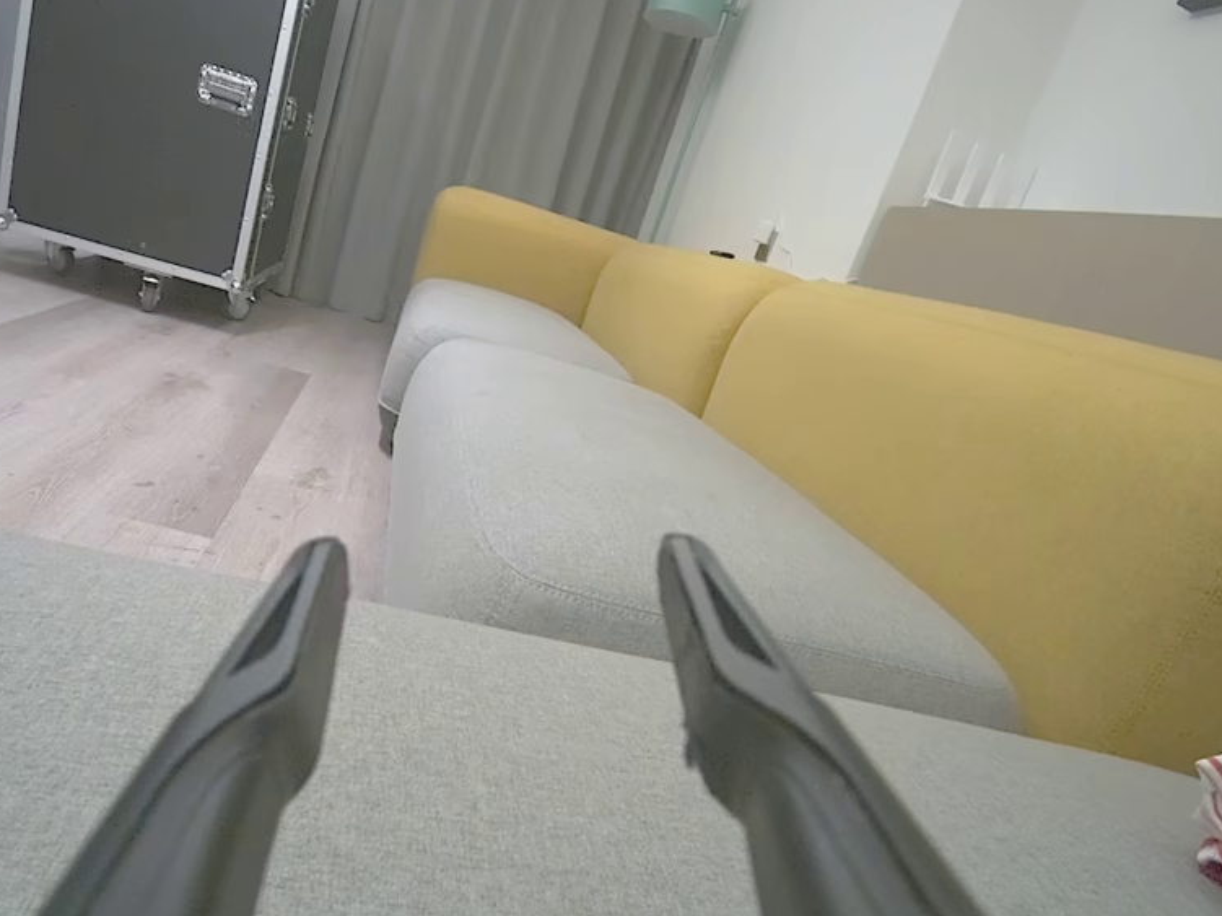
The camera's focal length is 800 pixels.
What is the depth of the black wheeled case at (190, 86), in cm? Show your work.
Physical size ~ 70.9 cm
Edge pixels: (22, 60), (281, 101)
Size in pixels = sqrt((281 - 22)**2 + (101 - 60)**2) = 262 px
Depth = focal length * physical size / size in pixels = 800 * 70.9 / 262 = 216.5 cm
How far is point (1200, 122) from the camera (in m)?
1.357
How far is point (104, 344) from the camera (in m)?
1.988
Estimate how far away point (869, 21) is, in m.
2.035
